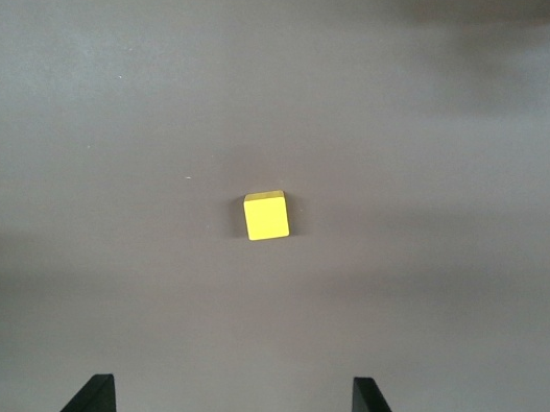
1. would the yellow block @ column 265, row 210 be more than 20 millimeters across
Yes
